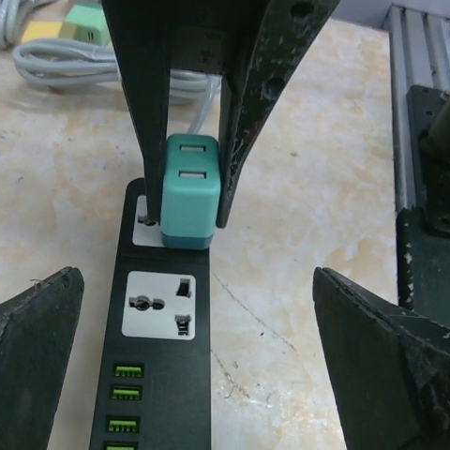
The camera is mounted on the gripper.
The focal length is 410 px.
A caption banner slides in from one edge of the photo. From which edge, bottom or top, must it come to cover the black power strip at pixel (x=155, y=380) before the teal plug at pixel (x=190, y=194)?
bottom
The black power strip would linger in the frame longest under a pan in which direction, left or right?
left
